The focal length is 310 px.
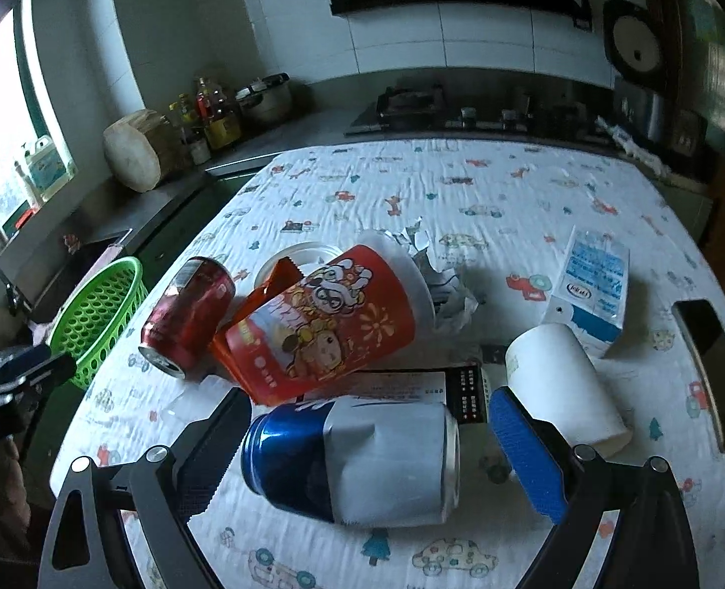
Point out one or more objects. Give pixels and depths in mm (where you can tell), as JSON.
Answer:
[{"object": "red snack cup", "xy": [329, 325], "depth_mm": 169}, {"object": "white paper cup", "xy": [563, 385], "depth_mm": 131}, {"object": "milk carton", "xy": [593, 285], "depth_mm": 189}, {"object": "phone", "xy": [713, 370]}]

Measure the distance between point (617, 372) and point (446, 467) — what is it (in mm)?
178

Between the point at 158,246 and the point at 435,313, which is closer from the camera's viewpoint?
the point at 435,313

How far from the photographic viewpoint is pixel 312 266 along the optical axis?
12.71 inches

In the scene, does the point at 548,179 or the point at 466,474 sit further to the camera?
the point at 548,179

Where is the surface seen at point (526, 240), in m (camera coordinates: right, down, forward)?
(0.176, -0.060, 0.296)

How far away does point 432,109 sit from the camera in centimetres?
74.2

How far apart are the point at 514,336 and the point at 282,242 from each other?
11.27 inches

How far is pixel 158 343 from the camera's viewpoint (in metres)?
0.21

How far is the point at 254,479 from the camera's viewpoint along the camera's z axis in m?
0.13

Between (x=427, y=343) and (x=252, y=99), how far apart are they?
1067 mm

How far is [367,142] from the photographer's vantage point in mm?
595

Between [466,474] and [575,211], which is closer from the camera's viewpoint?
[466,474]

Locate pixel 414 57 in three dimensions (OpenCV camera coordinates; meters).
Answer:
(0.183, -0.859, 0.856)

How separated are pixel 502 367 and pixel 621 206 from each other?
345mm

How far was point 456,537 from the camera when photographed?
5.26 inches

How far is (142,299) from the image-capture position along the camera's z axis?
40.6 cm

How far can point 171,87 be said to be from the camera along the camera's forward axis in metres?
0.81
